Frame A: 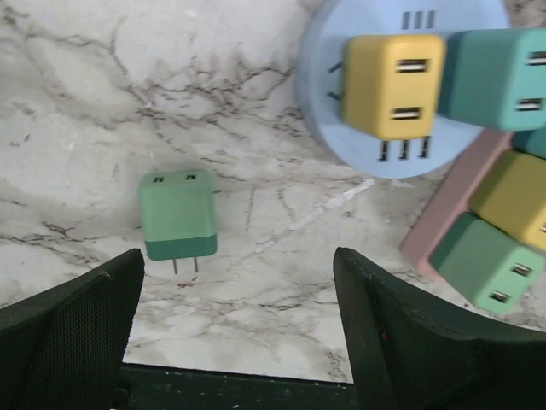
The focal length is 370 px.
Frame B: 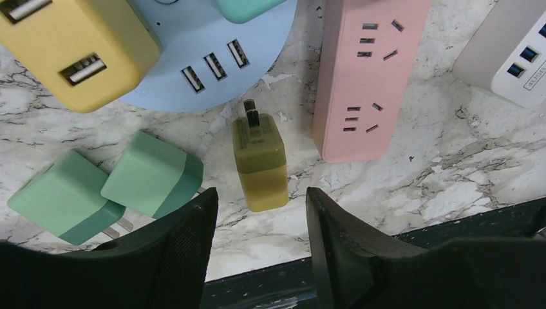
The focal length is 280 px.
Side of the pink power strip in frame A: right.
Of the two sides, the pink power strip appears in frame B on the right.
